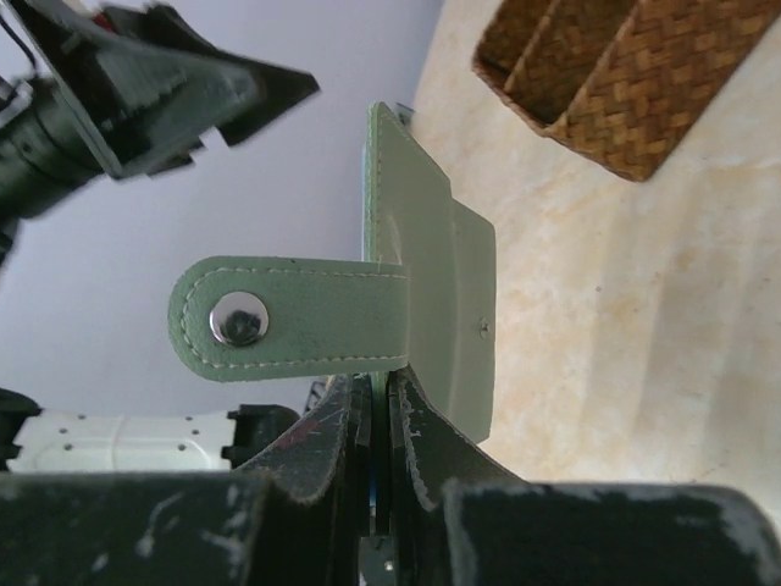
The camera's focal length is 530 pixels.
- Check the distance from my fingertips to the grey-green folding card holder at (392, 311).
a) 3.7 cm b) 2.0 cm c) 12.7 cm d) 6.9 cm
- a
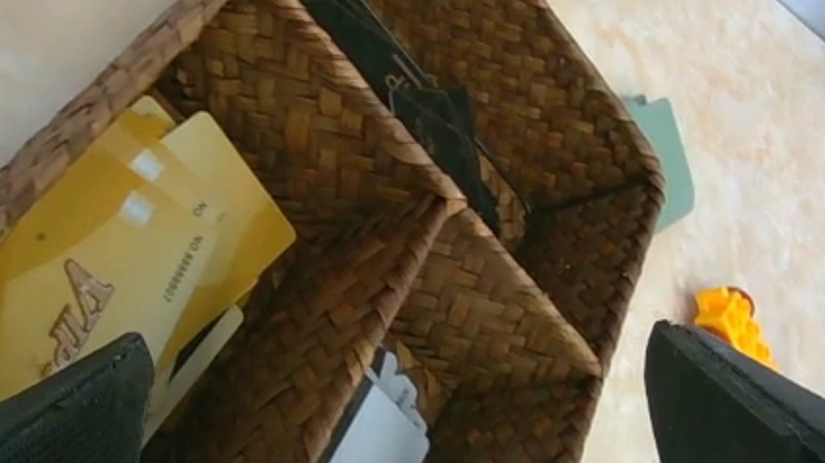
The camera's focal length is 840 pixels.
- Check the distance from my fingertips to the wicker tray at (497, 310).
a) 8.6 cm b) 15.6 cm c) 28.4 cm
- b
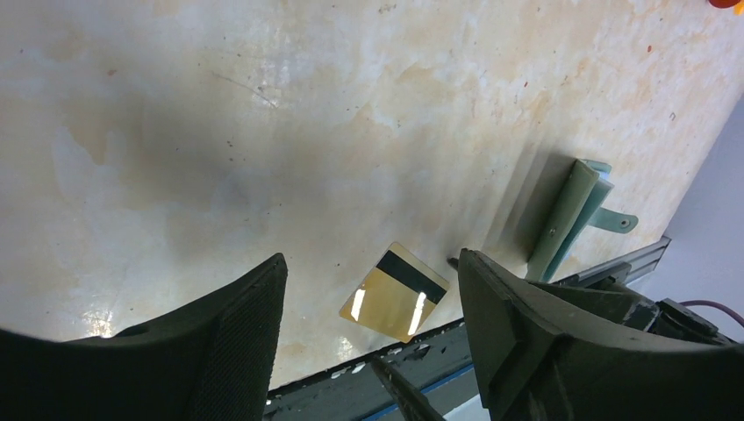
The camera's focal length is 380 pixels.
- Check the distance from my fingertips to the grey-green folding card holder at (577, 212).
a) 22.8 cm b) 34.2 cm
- a
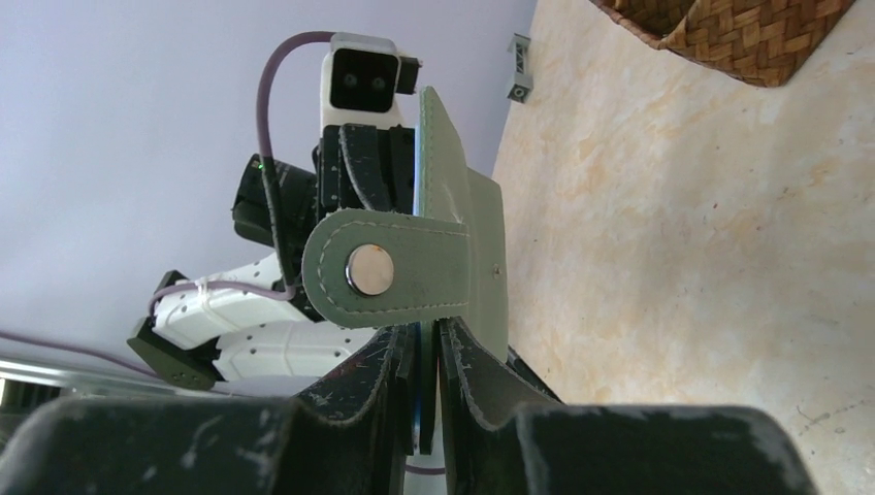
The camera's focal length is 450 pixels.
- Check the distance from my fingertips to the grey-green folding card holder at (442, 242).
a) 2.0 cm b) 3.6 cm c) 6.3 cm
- b
